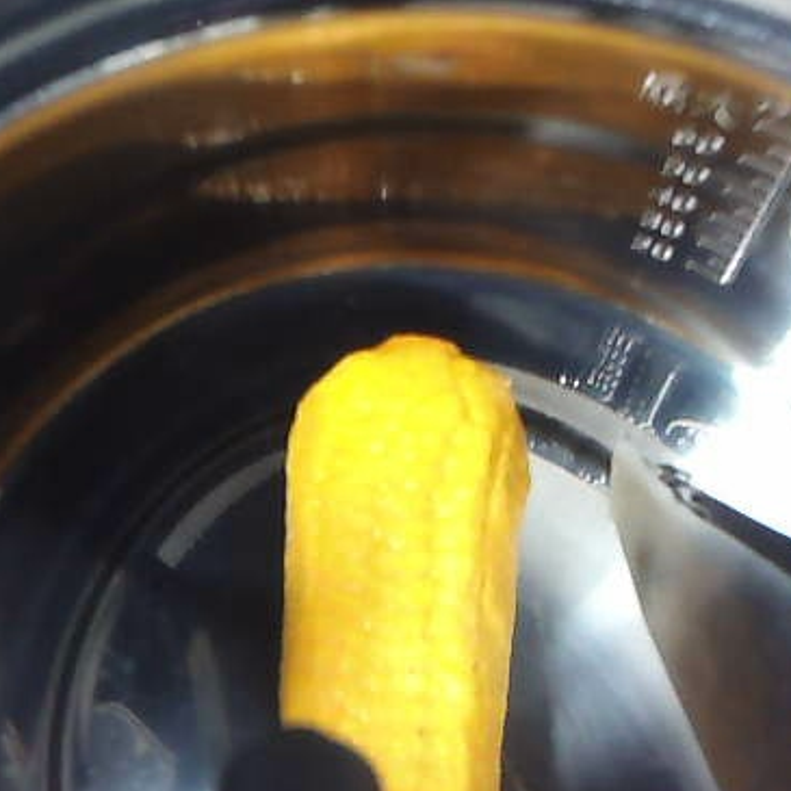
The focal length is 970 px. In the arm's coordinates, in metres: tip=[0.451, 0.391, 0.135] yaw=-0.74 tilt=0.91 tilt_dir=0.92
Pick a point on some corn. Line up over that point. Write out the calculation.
Corn: at (408, 477)
Going straight down, the gripper lands at: (300, 537)
Error right in the image ≈ 0.017 m
Error up in the image ≈ 0.008 m
Image right, in the arm's axes = (cos(yaw), sin(yaw)) = (cos(-0.74), sin(-0.74)) = (0.738, -0.674)
Image up, in the arm's axes = (-sin(yaw), cos(yaw)) = (0.674, 0.738)
Move = error right × image right + error up × image up = 0.017 × (0.738, -0.674) + 0.008 × (0.674, 0.738) = (0.018, -0.006) m
New position = tip + move = (0.451, 0.391) + (0.018, -0.006) = (0.469, 0.385) m
Distance to move = √(0.018² + (-0.006)²) = 0.019 m
Lined up already (within 0.02 m)? 0.019 < 0.02, so yes
